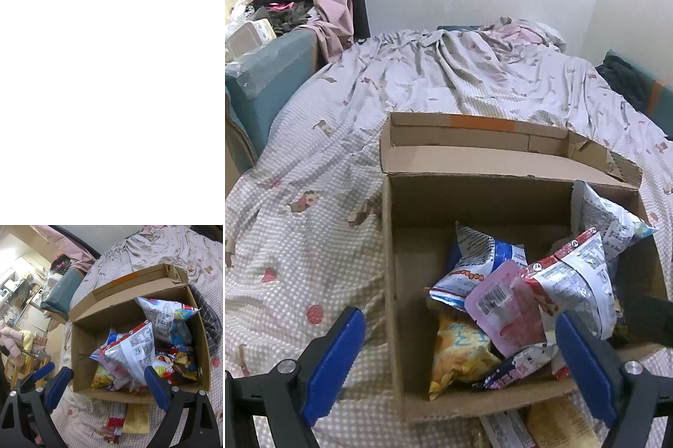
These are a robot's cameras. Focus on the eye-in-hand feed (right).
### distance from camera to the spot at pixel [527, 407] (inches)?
8.0 in

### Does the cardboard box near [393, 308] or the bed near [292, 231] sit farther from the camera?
The bed

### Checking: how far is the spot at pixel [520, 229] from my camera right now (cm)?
32.1 cm

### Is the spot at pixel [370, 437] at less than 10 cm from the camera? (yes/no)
No

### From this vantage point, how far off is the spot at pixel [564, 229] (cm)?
33.3 cm

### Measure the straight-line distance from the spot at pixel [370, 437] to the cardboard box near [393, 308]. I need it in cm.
13.1 cm

